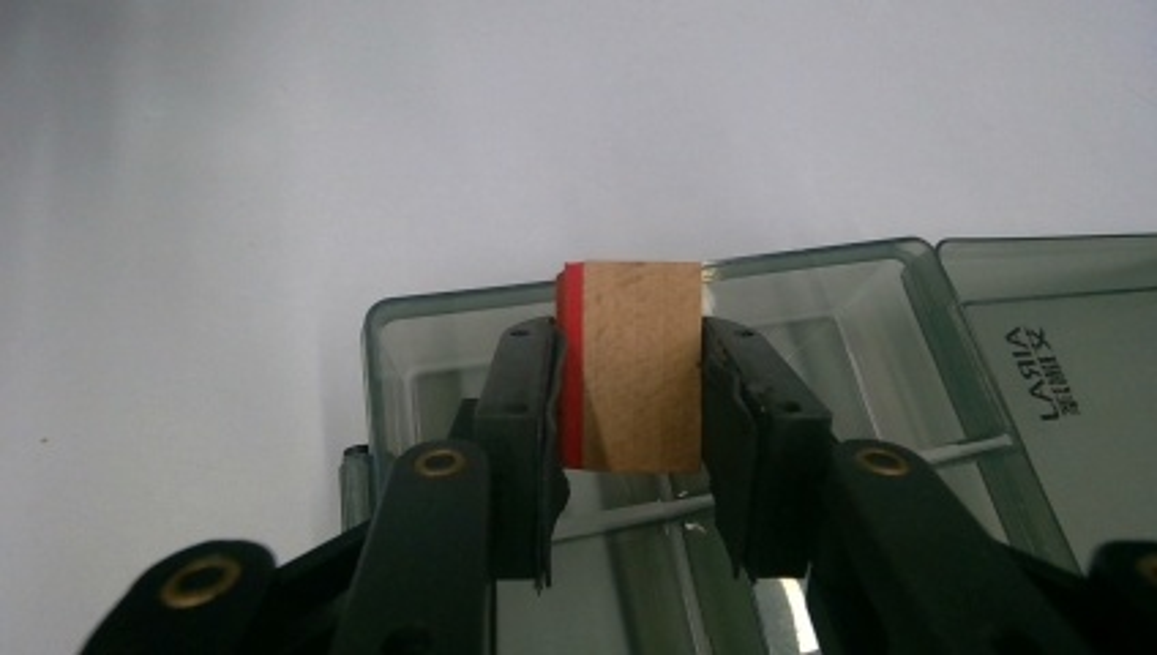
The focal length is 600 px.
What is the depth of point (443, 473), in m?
0.067
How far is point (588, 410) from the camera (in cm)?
8.6
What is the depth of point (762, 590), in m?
0.145
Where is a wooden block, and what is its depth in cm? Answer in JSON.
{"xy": [628, 301], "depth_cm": 8.3}
